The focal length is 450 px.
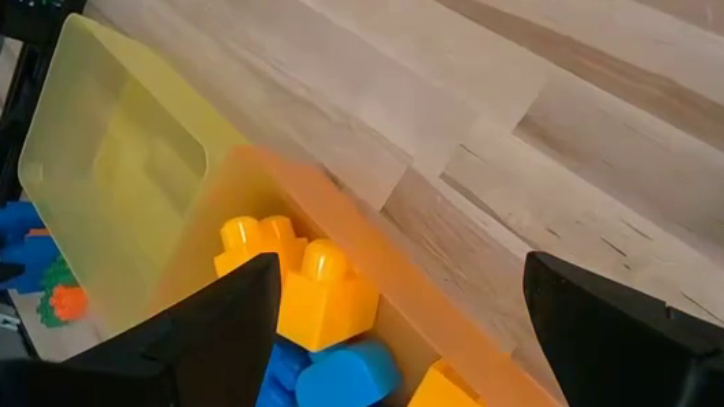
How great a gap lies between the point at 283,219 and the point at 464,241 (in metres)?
0.12

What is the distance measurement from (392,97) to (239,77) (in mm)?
154

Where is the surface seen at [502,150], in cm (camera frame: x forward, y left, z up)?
(25.8, -8.2, 3.1)

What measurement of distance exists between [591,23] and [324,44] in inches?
7.10

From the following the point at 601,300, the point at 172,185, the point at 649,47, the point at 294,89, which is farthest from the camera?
the point at 172,185

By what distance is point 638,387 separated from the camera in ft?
0.22

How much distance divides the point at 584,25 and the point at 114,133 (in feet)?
1.51

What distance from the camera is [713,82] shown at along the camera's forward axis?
20.5 centimetres

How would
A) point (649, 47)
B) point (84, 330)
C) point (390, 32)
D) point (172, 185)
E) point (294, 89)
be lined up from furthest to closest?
point (84, 330), point (172, 185), point (294, 89), point (390, 32), point (649, 47)

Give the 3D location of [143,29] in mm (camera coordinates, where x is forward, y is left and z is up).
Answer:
(458, 227, 181)

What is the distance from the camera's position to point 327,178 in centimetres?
32.3

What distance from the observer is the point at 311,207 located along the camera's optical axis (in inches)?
10.39

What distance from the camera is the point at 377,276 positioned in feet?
0.81

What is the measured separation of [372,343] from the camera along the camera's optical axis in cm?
27.8

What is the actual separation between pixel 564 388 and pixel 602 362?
0.055ft

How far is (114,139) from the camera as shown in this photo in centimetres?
48.2

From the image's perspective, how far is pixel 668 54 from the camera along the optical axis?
214 millimetres

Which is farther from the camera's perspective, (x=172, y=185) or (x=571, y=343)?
(x=172, y=185)

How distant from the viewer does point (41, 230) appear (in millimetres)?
541

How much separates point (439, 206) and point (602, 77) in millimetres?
114

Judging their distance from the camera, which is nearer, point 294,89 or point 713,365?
point 713,365

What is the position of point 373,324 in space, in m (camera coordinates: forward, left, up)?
(0.289, -0.008, -0.078)
